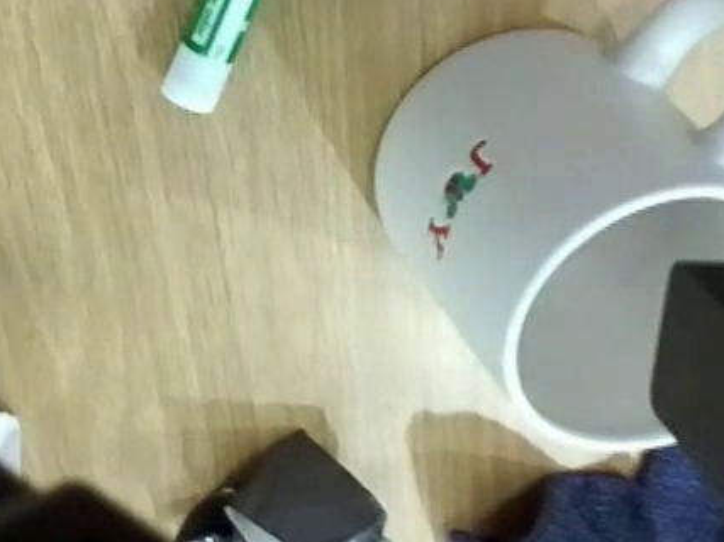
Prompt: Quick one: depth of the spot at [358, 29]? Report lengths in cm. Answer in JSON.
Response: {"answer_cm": 41.2}

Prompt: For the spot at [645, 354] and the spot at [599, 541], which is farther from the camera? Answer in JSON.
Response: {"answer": "spot at [599, 541]"}

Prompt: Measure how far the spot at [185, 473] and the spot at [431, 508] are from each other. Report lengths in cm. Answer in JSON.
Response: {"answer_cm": 10.7}

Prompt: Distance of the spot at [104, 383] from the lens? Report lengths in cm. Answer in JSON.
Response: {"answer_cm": 45.5}

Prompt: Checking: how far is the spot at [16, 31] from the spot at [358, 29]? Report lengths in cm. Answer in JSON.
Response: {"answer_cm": 11.3}

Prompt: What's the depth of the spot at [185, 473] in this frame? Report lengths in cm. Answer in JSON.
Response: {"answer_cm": 48.9}

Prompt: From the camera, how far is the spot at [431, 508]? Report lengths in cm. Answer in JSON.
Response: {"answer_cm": 53.7}

